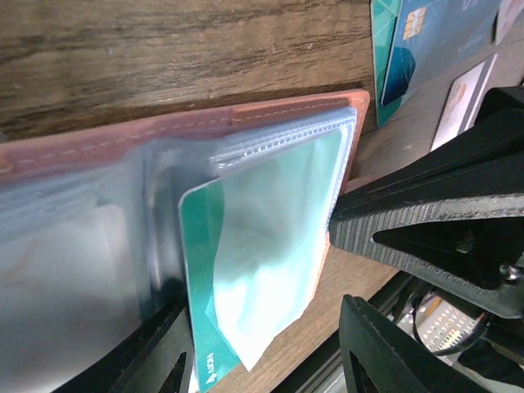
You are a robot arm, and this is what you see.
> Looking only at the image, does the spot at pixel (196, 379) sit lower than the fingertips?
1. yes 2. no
1
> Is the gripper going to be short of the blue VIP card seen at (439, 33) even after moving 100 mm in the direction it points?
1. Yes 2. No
2
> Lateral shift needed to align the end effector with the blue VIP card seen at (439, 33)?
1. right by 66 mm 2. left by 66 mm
1
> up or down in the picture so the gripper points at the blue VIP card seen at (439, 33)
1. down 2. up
2
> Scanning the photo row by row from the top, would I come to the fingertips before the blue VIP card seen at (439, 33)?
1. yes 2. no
2
